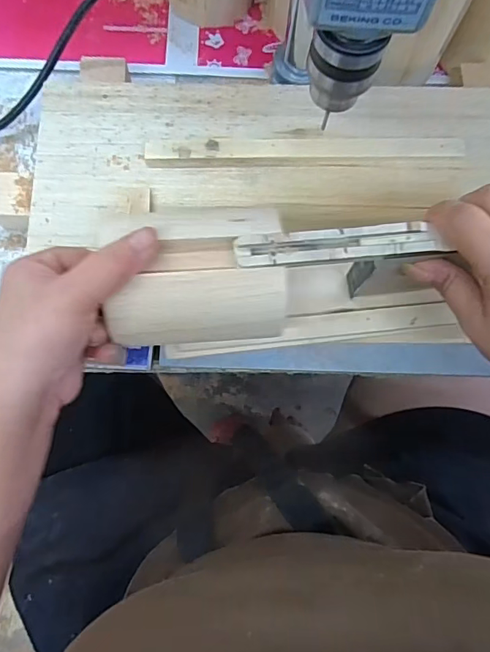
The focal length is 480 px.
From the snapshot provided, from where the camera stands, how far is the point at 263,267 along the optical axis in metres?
0.257

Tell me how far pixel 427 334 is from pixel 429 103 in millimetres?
192

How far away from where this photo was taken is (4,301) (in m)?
0.242

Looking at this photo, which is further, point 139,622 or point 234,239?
point 234,239

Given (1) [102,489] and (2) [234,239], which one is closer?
(2) [234,239]

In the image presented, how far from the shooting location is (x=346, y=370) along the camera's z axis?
36.6 centimetres

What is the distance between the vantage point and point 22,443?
0.233m

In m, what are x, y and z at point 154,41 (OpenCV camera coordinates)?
(-0.081, -0.256, 0.429)

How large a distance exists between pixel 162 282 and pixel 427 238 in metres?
0.147

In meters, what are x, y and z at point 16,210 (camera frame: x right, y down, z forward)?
(-0.173, -0.087, 0.359)

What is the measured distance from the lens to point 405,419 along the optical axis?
1.453 feet

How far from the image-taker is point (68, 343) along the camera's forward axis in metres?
0.235

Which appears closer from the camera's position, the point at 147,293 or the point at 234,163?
the point at 147,293

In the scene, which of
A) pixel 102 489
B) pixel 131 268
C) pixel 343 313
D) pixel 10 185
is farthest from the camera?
pixel 102 489

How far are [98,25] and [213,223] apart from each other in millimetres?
296

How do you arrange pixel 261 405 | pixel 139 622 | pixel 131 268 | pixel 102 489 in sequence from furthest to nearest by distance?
pixel 261 405 > pixel 102 489 > pixel 131 268 > pixel 139 622

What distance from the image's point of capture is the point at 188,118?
14.74 inches

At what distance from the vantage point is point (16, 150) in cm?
40.1

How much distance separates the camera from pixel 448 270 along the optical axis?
0.889ft

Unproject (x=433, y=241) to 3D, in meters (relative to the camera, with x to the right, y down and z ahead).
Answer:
(0.103, -0.046, 0.260)

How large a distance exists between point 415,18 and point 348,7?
0.085ft

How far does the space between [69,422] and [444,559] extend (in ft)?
1.290

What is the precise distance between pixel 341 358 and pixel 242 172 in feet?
0.526
